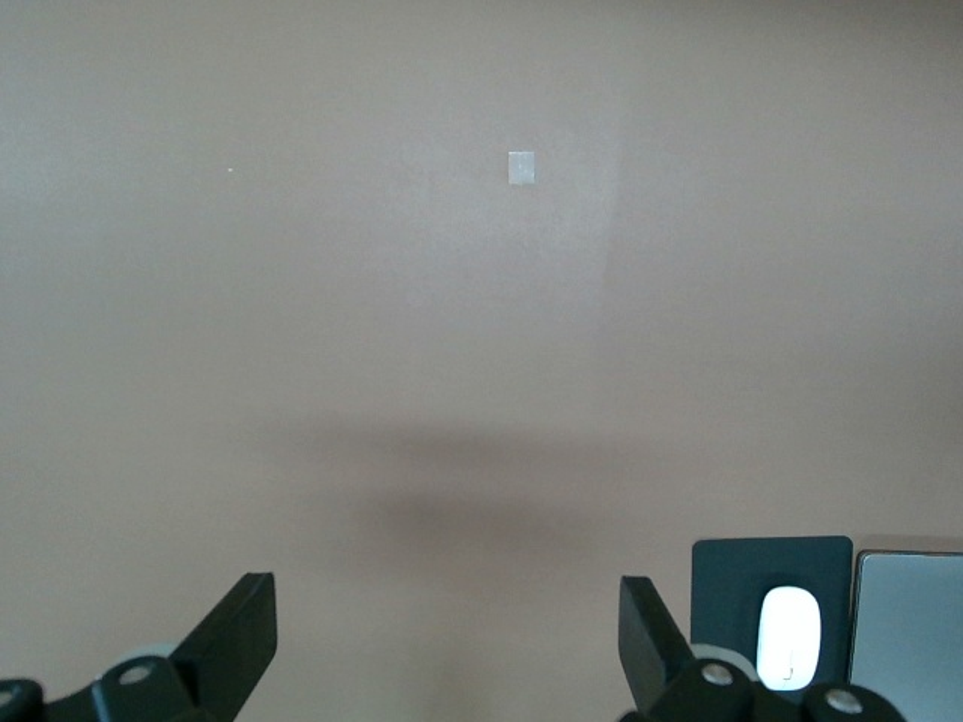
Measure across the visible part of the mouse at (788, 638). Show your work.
True span ≈ 6.1 cm
Edges: (759, 636), (821, 641)
Span in pixels = √((821 − 759)² + (641 − 636)²) = 62 px
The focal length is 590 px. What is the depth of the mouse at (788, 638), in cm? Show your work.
Distance = focal length × true span / span in pixels = 590 × 6.1 / 62 = 58.0 cm
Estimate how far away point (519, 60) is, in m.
0.537
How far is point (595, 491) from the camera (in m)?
0.585
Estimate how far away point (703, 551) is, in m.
0.589
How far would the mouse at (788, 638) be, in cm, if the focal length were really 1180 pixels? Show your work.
Distance = focal length × true span / span in pixels = 1180 × 6.1 / 62 = 116.1 cm
